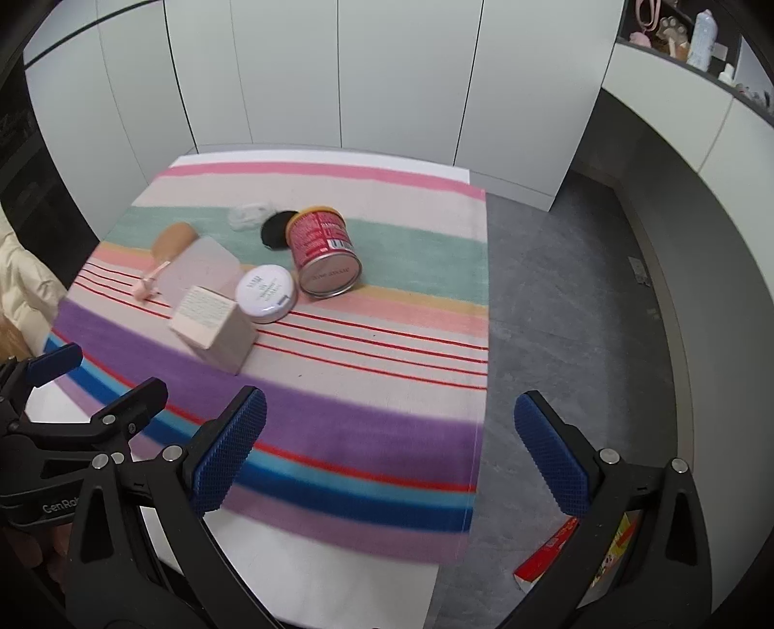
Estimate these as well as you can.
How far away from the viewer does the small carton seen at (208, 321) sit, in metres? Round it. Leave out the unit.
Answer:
0.19
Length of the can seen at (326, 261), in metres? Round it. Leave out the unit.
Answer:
0.08
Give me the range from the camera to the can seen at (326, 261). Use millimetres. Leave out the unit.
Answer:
228
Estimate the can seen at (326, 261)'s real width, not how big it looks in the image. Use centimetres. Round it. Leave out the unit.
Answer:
5
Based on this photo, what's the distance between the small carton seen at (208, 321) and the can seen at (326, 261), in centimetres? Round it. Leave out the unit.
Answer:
10
